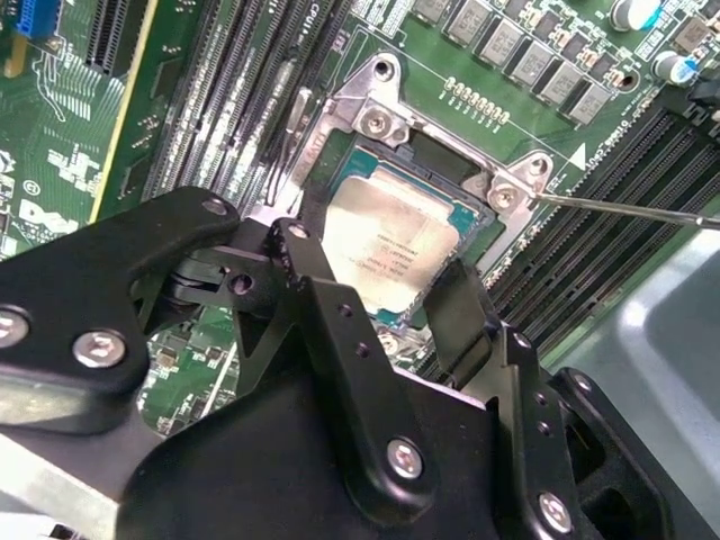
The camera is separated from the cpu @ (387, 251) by 148 mm.
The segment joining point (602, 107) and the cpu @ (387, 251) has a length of 78 mm.
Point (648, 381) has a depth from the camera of 148 mm.
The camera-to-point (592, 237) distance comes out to 152 mm.
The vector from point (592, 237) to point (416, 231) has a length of 62 mm.
